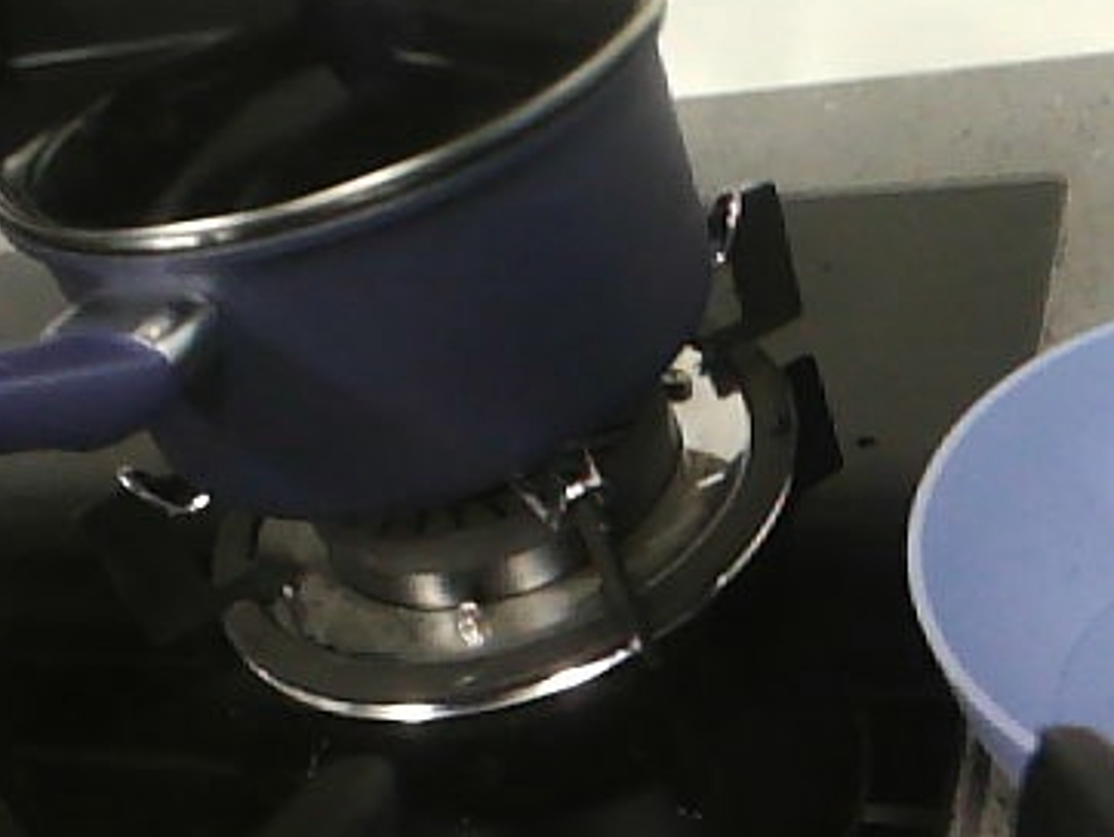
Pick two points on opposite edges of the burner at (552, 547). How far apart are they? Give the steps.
True size ~ 16.2 cm
Endpoints: (248, 662), (792, 457)
Apparent size = sqrt((792 - 248)**2 + (662 - 457)**2) = 581 px
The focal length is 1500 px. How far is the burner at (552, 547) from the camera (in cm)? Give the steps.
Depth = focal length * true size / apparent size = 1500 * 16.2 / 581 = 41.8 cm
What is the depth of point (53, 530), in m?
0.510
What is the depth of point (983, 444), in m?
0.323
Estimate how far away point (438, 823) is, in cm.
36.5
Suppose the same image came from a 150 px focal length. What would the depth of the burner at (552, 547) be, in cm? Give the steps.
Depth = focal length * true size / apparent size = 150 * 16.2 / 581 = 4.2 cm
